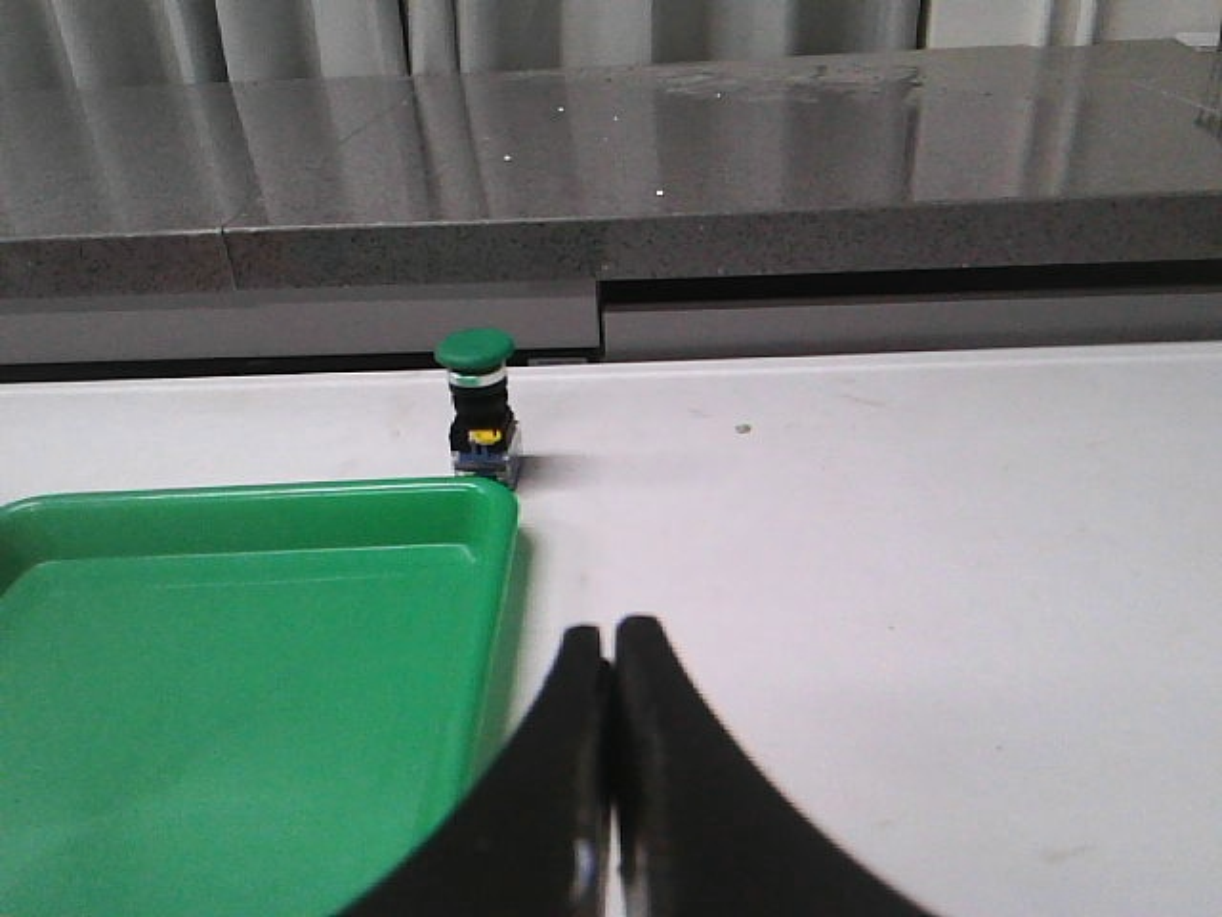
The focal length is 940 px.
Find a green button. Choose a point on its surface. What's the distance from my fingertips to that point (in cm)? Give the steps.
Where the fingertips would meet: at (628, 694), depth: about 11.7 cm
Green button: at (478, 348), depth: about 45.0 cm
Forward = object depth - fingertip depth = 45.0 - 11.7 = 33.3 cm
Right of the fingertips: about -6.4 cm
Down from the fingertips: about -7.4 cm
Total distance = sqrt(forward^2 + right^2 + down^2) = sqrt(33.3^2 + (-6.4)^2 + (-7.4)^2) = 34.7 cm
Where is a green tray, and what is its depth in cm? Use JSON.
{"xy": [243, 669], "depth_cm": 37.3}
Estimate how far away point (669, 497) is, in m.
0.466
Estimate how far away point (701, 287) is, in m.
0.600
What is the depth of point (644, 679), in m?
0.096
